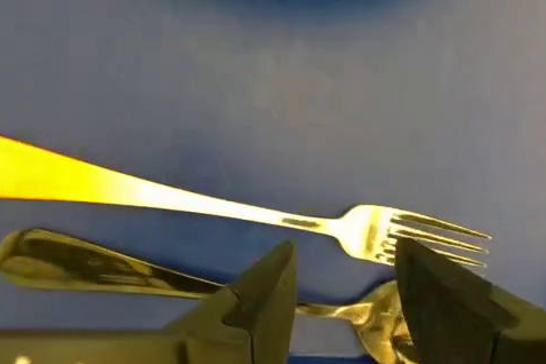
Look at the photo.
**Question:** Moving forward 4 cm along where it's aimed, does the hand stay short of the orange-handled fork at (170, 197)?
**Answer:** no

**Question:** Moving forward 2 cm along where it's aimed, does the hand stay short of the dark spoon at (102, 267)?
**Answer:** no

**Question:** The orange-handled fork at (170, 197) — how much sideways and how much up or down to line up? Tell me briefly.
**Answer:** Move the gripper 5.7 cm left and 1.0 cm up.

**Question:** Is the dark spoon at (102, 267) left or right of the robot hand? Tell me briefly.
**Answer:** Pretty sure it's left.

**Question:** In the wrist-mounted camera's picture, how far above or below the tool's aim does the dark spoon at (102, 267) appear? Tell me briefly.
**Answer:** Just 0.9 cm down.

